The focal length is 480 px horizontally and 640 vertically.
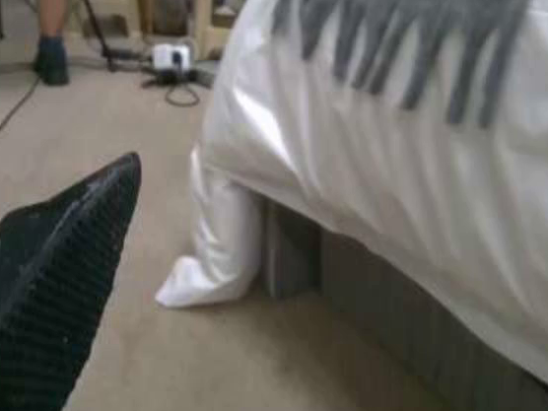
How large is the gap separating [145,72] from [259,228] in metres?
1.34

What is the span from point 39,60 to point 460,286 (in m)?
1.71

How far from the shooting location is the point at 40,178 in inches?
48.84

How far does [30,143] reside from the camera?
1.40 metres

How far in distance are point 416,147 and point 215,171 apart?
444mm

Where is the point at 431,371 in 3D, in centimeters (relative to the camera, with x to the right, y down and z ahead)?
(24.4, 19.2, 74.2)

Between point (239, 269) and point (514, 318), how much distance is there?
0.53m

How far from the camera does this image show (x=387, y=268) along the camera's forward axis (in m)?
0.76

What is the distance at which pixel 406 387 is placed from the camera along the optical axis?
2.519 ft

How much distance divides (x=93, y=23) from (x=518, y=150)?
2.00 meters

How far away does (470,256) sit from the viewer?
47.0 centimetres

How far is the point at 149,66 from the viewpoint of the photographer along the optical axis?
204.0cm

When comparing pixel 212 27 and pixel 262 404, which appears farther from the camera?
pixel 212 27

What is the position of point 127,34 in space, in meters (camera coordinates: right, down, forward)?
(-0.706, -0.623, 2.365)

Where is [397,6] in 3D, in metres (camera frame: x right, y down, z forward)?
(0.139, -0.167, 0.521)

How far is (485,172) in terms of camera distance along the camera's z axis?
0.44 metres

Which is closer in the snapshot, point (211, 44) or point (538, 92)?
point (538, 92)

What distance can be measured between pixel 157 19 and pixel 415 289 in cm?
210.3

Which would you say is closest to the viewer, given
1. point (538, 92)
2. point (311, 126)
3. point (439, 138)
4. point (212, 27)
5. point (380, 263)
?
point (538, 92)

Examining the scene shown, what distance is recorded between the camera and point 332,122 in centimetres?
61.1

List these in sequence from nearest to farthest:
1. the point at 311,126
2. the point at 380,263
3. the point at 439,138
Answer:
the point at 439,138
the point at 311,126
the point at 380,263

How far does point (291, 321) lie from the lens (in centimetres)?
88.2
